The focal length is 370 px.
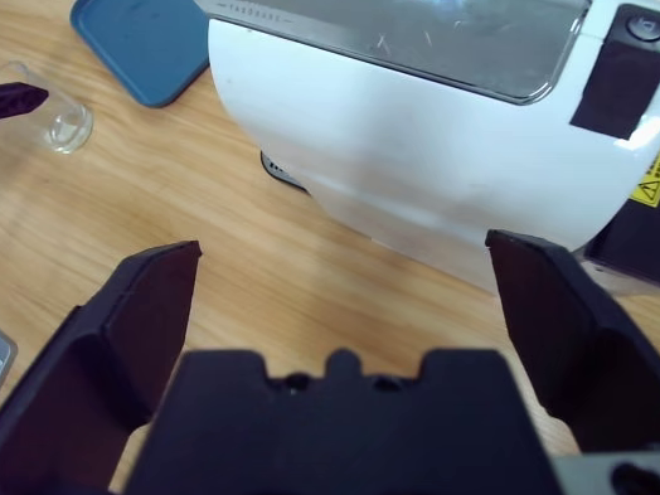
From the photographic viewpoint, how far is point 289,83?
6.75 inches

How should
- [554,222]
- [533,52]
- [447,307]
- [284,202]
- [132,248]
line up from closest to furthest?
[533,52] → [554,222] → [447,307] → [284,202] → [132,248]

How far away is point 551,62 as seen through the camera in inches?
5.04

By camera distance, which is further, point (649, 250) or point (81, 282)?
point (81, 282)

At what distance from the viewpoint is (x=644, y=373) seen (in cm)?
6.2

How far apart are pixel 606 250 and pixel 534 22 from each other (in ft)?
0.322

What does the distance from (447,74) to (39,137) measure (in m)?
0.552

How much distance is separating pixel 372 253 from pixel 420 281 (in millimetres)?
52

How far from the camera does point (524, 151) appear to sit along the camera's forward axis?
0.136m

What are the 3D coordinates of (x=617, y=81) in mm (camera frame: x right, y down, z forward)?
(95, -55, 121)

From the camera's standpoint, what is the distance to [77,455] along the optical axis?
2.65 inches

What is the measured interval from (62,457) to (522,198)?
0.526 ft

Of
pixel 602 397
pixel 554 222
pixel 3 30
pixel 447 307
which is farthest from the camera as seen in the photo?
pixel 3 30

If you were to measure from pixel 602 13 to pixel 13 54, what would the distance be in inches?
28.22

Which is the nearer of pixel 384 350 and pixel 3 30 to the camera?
pixel 384 350

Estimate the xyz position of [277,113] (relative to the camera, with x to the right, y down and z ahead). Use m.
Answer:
(-0.026, -0.066, 0.187)

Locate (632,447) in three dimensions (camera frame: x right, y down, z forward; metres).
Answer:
(0.055, 0.036, 0.063)

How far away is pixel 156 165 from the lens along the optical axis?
0.440 meters

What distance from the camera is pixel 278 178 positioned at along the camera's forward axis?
37.1 centimetres

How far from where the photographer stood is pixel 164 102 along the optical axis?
1.463 ft

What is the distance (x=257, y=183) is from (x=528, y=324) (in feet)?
1.133

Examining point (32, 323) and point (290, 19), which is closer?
point (290, 19)

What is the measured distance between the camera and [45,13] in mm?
546
